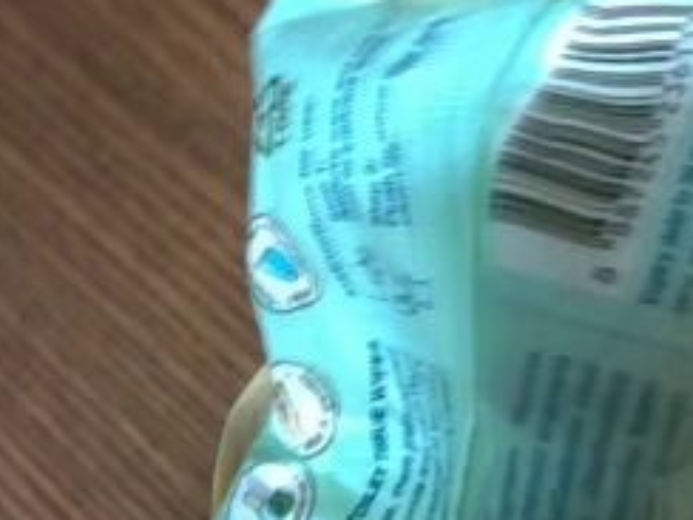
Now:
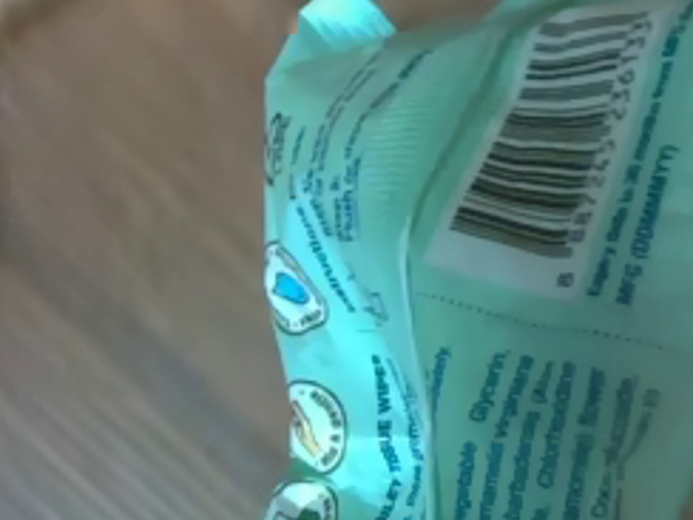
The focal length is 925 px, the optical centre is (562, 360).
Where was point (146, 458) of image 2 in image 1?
out of view
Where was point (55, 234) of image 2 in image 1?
out of view
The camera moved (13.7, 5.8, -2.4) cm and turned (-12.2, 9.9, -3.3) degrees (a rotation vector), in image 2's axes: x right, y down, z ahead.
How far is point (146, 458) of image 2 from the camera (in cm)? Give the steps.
Same point in image 1: out of view, so can't triangulate
Estimated depth ≈ 17.3 cm
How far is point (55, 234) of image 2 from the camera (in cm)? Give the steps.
Same point in image 1: out of view, so can't triangulate
Estimated depth ≈ 16.6 cm
